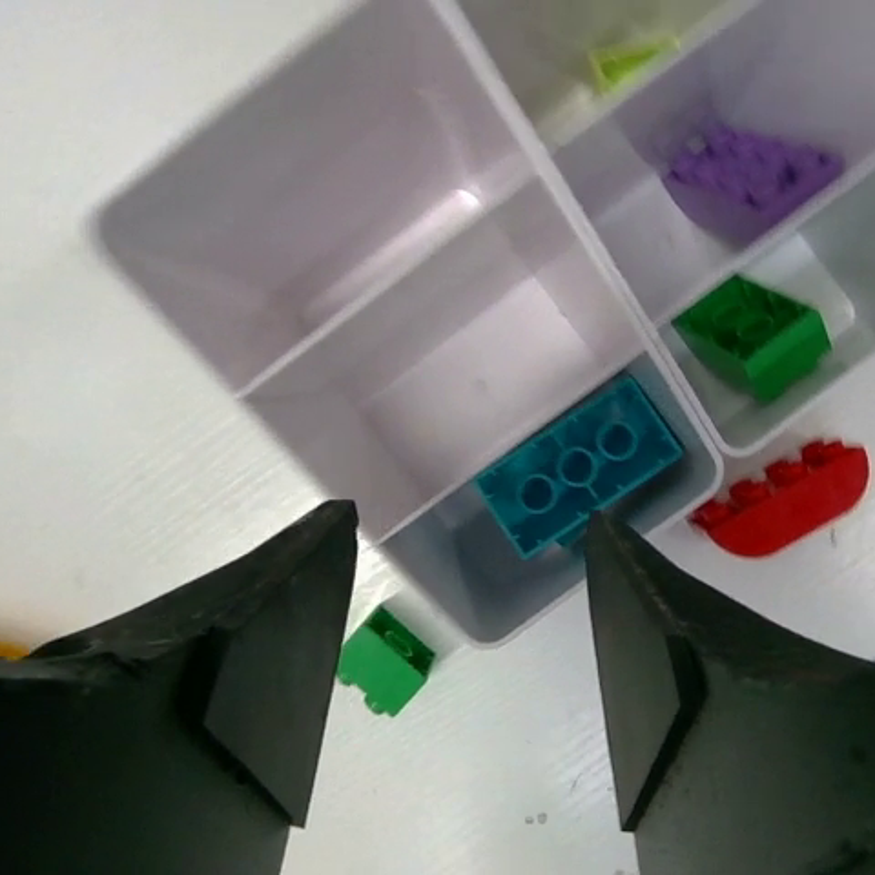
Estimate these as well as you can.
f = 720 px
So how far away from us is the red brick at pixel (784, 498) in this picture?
253 millimeters
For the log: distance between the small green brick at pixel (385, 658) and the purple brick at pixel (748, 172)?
212 millimeters
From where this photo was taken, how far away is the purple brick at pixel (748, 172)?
242 millimeters
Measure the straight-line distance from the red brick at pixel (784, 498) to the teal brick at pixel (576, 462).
78 millimeters
